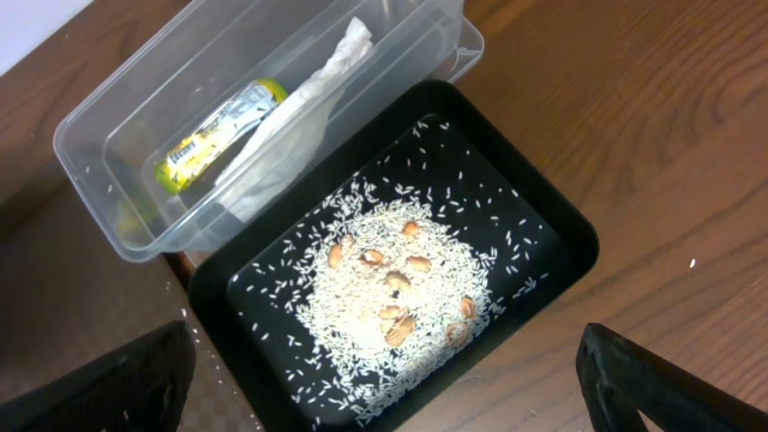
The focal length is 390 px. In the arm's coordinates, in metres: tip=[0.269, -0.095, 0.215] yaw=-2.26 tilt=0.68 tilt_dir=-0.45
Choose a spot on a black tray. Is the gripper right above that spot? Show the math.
Black tray: pixel (430, 130)
Going straight down, the gripper lands at: (434, 320)
Gap right in the image ≈ 0.001 m
Gap up in the image ≈ 0.159 m
Image right, in the arm's axes = (cos(yaw), sin(yaw)) = (cos(-2.26), sin(-2.26)) = (-0.636, -0.772)
Image up, in the arm's axes = (-sin(yaw), cos(yaw)) = (0.772, -0.636)
Move = gap right × image right + gap up × image up = 0.001 × (-0.636, -0.772) + 0.159 × (0.772, -0.636) = (0.122, -0.102) m
Target = tip + move = (0.269, -0.095) + (0.122, -0.102) = (0.391, -0.197) m
Distance to move = √(0.122² + (-0.102)²) = 0.159 m
Lined up (within 0.02 m)? 0.159 ≥ 0.02, so no
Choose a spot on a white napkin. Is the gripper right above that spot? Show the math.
White napkin: pixel (273, 172)
Going straight down, the gripper lands at: (434, 320)
Gap right in the image ≈ -0.118 m
Gap up in the image ≈ 0.112 m
Image right, in the arm's axes = (cos(yaw), sin(yaw)) = (cos(-2.26), sin(-2.26)) = (-0.636, -0.772)
Image up, in the arm's axes = (-sin(yaw), cos(yaw)) = (0.772, -0.636)
Move = gap right × image right + gap up × image up = -0.118 × (-0.636, -0.772) + 0.112 × (0.772, -0.636) = (0.162, 0.020) m
Target = tip + move = (0.269, -0.095) + (0.162, 0.020) = (0.431, -0.075) m
Distance to move = √(0.162² + 0.020²) = 0.163 m
Lined up (within 0.02 m)? 0.163 ≥ 0.02, so no
